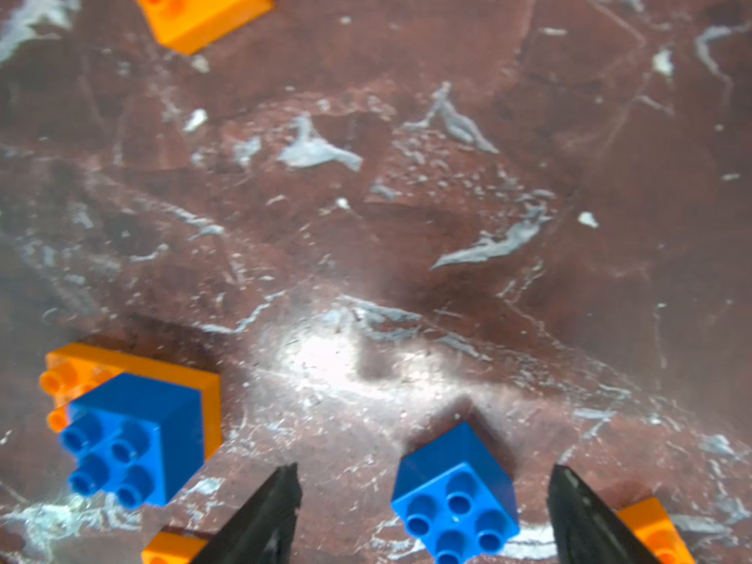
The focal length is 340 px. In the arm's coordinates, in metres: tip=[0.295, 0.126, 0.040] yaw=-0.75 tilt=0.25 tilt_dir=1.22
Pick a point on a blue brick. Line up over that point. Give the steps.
Blue brick: at (454, 497)
Where the gripper would land: (432, 415)
Offset right in the image ≈ 0.009 m
Offset up in the image ≈ -0.015 m
Image right, in the arm's axes = (cos(yaw), sin(yaw)) = (cos(-0.75), sin(-0.75)) = (0.732, -0.682)
Image up, in the arm's axes = (-sin(yaw), cos(yaw)) = (0.682, 0.732)
Move = offset right · image right + offset up · image up = 0.009 · (0.732, -0.682) + (-0.015) · (0.682, 0.732) = (-0.004, -0.017) m
Target = tip + move = (0.295, 0.126) + (-0.004, -0.017) = (0.291, 0.109) m
Length of the move = √((-0.004)² + (-0.017)²) = 0.017 m
Lined up to begin with (within 0.02 m)? 0.017 < 0.02, so yes
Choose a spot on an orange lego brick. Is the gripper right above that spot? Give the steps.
Orange lego brick: at (645, 518)
Where the gripper would land: (432, 415)
Offset right in the image ≈ 0.076 m
Offset up in the image ≈ -0.029 m
Image right, in the arm's axes = (cos(yaw), sin(yaw)) = (cos(-0.75), sin(-0.75)) = (0.732, -0.682)
Image up, in the arm's axes = (-sin(yaw), cos(yaw)) = (0.682, 0.732)
Move = offset right · image right + offset up · image up = 0.076 · (0.732, -0.682) + (-0.029) · (0.682, 0.732) = (0.036, -0.073) m
Target = tip + move = (0.295, 0.126) + (0.036, -0.073) = (0.331, 0.053) m
Length of the move = √(0.036² + (-0.073)²) = 0.081 m
Lined up (within 0.02 m)? 0.081 ≥ 0.02, so no
